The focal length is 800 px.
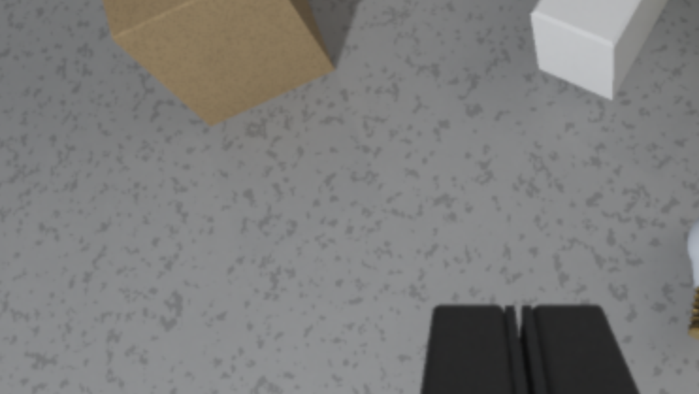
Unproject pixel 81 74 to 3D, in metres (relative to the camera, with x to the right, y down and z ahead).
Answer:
(-0.130, -0.060, 0.406)

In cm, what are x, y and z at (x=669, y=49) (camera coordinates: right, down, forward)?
(13.5, -6.2, 32.2)

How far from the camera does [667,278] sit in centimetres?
29.5

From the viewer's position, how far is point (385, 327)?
321 mm

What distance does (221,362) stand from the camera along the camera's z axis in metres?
0.34

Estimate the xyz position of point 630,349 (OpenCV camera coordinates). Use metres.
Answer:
(0.104, 0.057, 0.291)

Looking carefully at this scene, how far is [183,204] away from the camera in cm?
36.6

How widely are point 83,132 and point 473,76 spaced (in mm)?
187

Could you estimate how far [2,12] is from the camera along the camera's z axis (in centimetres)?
43.4

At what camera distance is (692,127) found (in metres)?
0.31

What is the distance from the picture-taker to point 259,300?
341 millimetres

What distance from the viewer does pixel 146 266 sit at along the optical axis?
36.1 cm

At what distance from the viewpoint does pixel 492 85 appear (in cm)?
34.1
